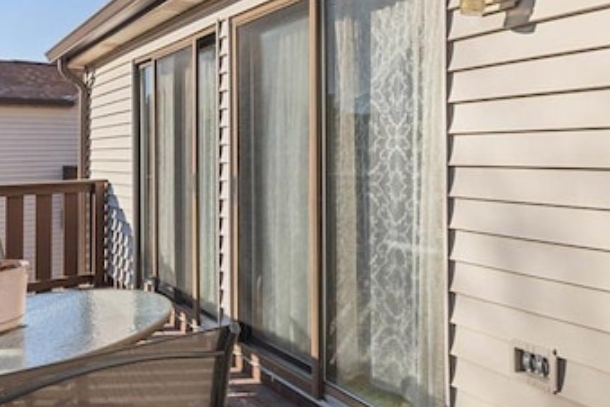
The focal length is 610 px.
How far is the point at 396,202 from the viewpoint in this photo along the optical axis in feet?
8.76

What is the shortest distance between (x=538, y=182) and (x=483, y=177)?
0.85 feet

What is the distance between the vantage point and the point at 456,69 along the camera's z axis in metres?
2.24

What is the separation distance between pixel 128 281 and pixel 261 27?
11.2 feet

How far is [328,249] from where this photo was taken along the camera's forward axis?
10.4 ft

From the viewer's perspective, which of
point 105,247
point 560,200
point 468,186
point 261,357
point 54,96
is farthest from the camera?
point 54,96

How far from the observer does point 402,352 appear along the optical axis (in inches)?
106

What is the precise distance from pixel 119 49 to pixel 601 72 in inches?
215

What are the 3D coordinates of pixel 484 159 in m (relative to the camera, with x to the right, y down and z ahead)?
(0.65, -0.16, 2.15)

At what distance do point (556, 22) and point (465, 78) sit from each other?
444 mm

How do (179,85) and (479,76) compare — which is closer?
(479,76)

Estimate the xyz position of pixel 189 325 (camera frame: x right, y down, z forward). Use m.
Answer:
(-0.83, 0.89, 4.96)

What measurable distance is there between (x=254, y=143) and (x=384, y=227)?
139cm

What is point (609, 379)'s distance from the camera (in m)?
1.77

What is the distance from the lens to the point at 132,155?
6.05 meters

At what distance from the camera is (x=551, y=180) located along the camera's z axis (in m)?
1.90

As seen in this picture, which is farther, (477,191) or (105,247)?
(105,247)

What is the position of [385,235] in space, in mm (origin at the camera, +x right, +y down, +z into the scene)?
(368, 139, 2759)

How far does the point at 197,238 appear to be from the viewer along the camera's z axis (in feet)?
15.7

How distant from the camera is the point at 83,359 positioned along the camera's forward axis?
1.21 m

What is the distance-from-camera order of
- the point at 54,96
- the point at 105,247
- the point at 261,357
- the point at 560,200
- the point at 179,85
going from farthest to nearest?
the point at 54,96
the point at 105,247
the point at 179,85
the point at 261,357
the point at 560,200

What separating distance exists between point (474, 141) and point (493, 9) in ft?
1.59

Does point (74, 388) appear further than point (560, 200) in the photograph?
No
